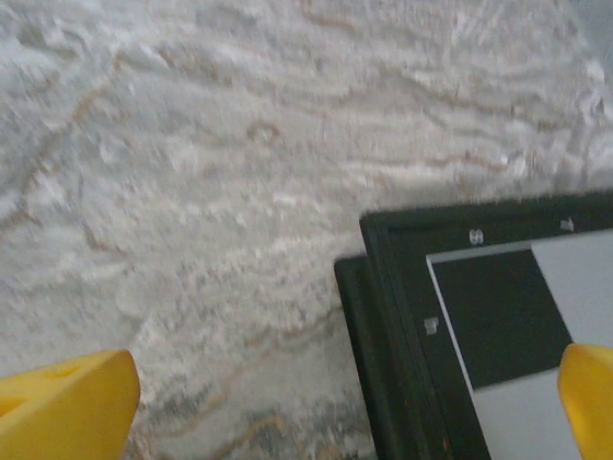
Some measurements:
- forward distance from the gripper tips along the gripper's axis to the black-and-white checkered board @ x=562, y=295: 4.5 cm.
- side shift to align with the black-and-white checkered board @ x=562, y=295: Right by 7.1 cm.
